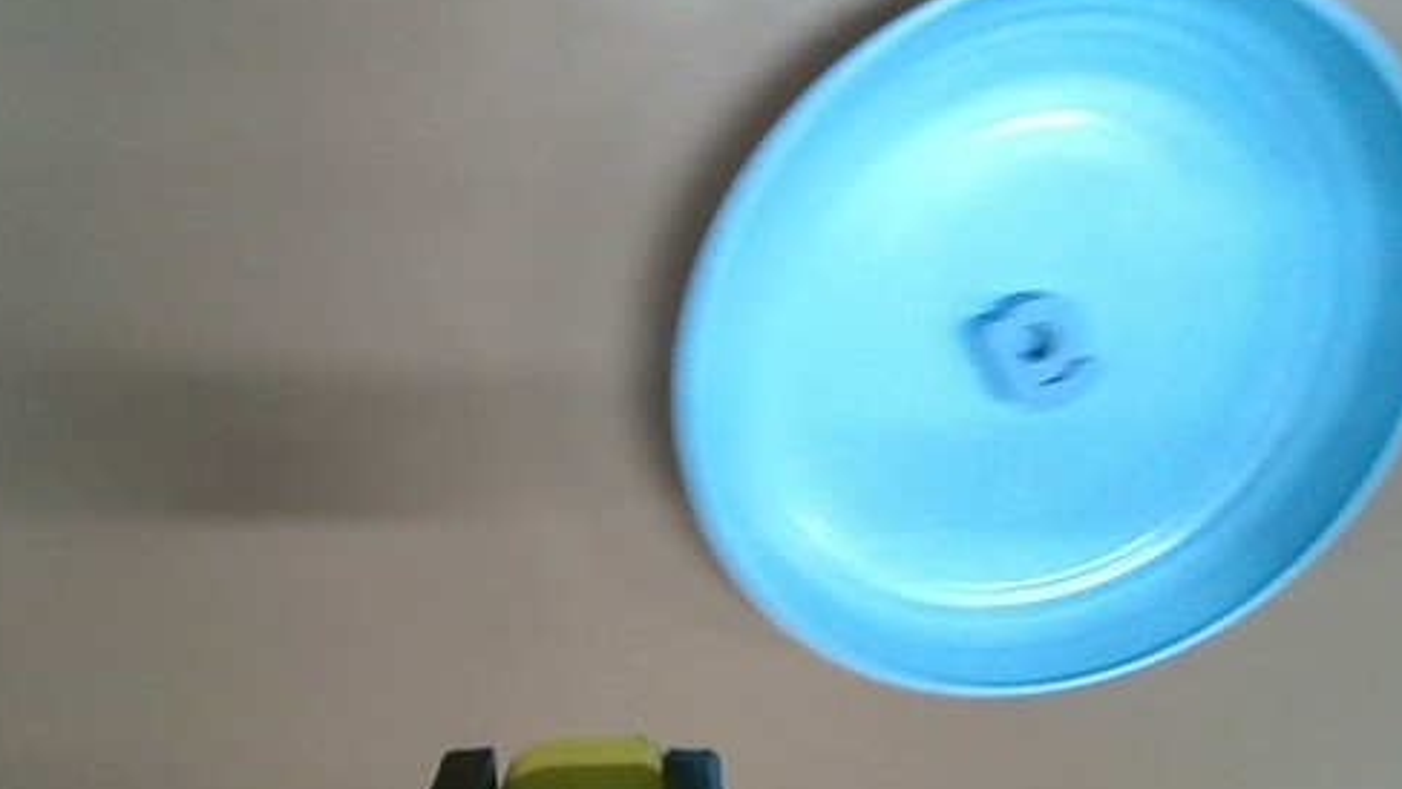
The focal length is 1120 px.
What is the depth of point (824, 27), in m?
0.260
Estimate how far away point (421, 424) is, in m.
0.287
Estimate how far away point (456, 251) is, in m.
0.270
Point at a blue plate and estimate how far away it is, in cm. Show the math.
Pixel: (1072, 295)
Endpoints: (770, 615), (1361, 25)
Size in pixels = sqrt((1361 - 770)^2 + (615 - 25)^2) = 835 px
True size ≈ 19.7 cm
Depth = focal length * true size / size in pixels = 1120 * 19.7 / 835 = 26.4 cm
